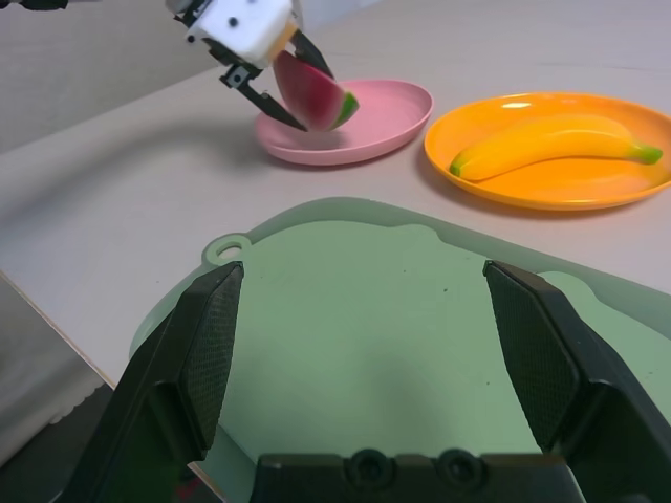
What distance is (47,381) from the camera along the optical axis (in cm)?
110.2

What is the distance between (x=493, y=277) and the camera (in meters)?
0.12

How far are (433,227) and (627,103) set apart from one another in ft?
0.69

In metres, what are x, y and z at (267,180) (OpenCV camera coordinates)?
(-0.062, -0.070, 0.414)

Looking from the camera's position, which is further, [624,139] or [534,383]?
[624,139]

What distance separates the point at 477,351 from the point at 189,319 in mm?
169

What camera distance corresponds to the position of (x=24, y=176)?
51.6 centimetres

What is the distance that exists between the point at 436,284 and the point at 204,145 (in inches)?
14.44

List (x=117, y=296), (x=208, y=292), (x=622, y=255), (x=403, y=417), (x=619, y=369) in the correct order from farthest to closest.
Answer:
(x=117, y=296), (x=622, y=255), (x=403, y=417), (x=208, y=292), (x=619, y=369)

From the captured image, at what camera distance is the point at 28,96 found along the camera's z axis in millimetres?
862

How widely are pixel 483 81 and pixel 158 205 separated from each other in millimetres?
403

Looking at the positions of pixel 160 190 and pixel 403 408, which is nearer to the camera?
pixel 403 408

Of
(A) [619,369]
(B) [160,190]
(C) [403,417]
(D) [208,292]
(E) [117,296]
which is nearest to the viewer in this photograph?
(A) [619,369]

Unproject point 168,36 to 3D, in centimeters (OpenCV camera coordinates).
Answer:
(-39.7, -52.9, 100.4)

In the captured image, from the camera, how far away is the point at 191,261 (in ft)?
1.06

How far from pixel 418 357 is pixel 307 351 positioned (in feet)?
0.20

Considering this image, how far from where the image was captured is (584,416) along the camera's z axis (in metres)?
0.08

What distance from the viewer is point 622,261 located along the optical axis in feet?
0.80

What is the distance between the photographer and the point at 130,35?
94.9 cm

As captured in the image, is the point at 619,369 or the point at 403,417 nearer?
the point at 619,369

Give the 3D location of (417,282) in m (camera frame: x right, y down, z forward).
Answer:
(0.057, 0.020, 0.266)

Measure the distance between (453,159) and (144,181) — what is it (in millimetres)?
326

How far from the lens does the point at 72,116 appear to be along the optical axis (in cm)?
92.9
